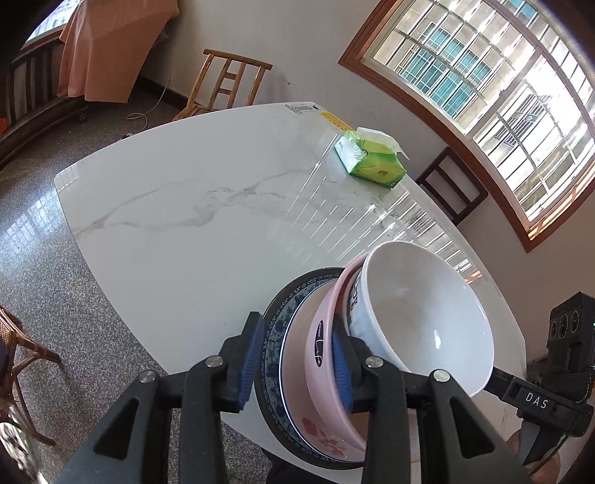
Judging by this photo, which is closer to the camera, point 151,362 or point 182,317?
point 182,317

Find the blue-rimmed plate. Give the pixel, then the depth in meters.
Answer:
(275, 334), 0.171 meters

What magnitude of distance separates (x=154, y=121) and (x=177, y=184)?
1.658 meters

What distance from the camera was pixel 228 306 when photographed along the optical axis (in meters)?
0.196

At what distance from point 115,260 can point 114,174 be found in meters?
0.125

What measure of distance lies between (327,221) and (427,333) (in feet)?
0.668

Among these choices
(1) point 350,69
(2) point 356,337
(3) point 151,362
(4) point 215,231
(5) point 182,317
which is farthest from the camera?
(1) point 350,69

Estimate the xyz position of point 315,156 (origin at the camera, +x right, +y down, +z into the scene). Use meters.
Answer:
(0.040, -0.191, 0.400)

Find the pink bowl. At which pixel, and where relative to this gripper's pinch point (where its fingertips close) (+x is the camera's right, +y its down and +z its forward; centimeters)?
(323, 376), offset (1.4, 2.0, -3.6)

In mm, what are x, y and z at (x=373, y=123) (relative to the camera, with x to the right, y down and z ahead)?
(410, -685, 976)

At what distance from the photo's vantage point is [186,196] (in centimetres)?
23.6

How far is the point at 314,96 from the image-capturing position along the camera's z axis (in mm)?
1019

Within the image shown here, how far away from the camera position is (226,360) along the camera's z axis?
7.8cm

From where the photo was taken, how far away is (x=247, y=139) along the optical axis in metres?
0.342

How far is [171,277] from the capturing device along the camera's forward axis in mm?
186

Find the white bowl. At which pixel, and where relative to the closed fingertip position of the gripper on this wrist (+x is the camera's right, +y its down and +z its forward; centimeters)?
(428, 320), offset (10.5, 1.4, 2.2)

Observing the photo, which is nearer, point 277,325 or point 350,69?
point 277,325

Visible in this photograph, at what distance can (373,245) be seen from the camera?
1.080ft

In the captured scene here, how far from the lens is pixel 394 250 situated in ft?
0.462

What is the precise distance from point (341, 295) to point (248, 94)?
4.649 feet
